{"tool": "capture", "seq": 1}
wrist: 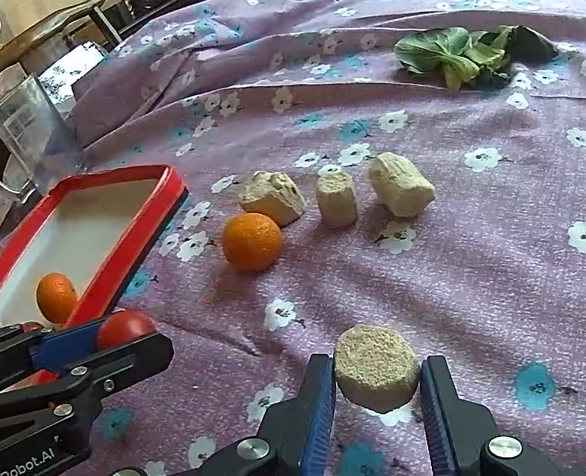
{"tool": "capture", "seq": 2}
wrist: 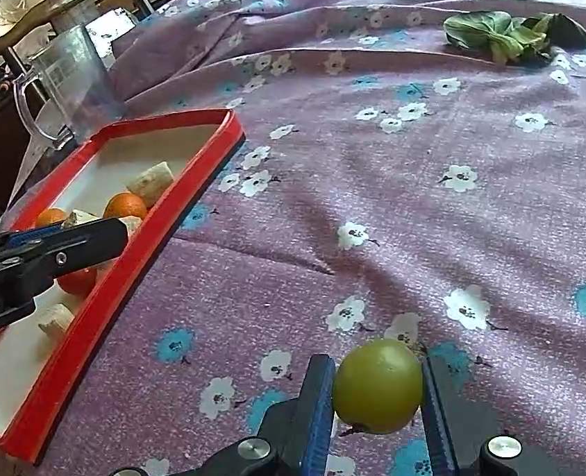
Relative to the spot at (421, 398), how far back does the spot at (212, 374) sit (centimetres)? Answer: 9.9
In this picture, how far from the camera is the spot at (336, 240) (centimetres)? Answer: 23.3
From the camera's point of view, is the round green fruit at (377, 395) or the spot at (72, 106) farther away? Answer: spot at (72, 106)
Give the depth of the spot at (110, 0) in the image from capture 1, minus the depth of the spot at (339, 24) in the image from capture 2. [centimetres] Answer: 80.3
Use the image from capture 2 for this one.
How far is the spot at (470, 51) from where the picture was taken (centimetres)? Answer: 35.8
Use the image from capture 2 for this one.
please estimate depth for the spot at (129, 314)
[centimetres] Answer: 25.7
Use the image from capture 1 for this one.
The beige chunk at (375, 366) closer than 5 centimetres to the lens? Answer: no
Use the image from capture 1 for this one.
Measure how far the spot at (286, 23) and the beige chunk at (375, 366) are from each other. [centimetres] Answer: 60.6
